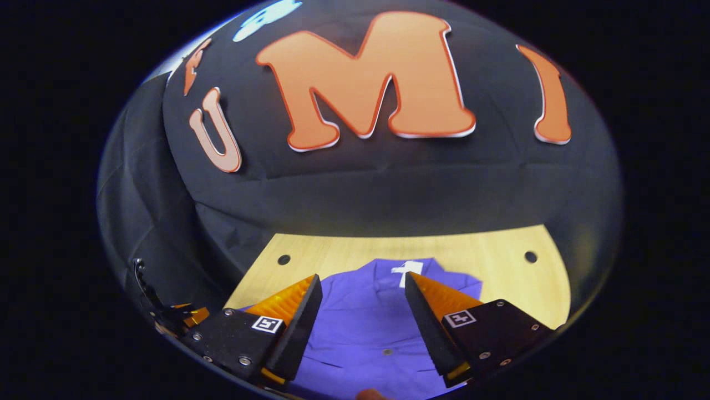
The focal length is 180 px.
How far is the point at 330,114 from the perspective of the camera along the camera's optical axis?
0.888 feet

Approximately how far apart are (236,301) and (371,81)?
0.76 meters

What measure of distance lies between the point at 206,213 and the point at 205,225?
69 millimetres

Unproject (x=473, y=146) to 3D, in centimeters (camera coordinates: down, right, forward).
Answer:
(-12.3, 22.1, 26.4)

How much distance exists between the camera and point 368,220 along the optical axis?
20.31 inches

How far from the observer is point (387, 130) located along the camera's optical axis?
11.10 inches

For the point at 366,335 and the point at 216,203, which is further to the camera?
the point at 216,203

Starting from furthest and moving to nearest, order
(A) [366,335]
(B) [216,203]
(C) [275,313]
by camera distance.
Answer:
(B) [216,203] > (A) [366,335] > (C) [275,313]

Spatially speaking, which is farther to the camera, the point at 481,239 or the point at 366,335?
the point at 481,239

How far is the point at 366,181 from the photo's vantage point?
0.39 meters

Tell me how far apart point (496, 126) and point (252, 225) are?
0.90 m

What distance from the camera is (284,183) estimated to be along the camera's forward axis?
1.455ft

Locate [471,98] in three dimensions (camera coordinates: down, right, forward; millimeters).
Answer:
(-197, 187, 191)

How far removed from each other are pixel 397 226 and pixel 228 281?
3.415 ft

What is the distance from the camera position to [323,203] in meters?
0.48

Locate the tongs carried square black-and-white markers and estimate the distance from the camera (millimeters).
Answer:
(460, 318), 59 millimeters

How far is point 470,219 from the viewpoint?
0.43 m

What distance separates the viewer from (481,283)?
0.34 m
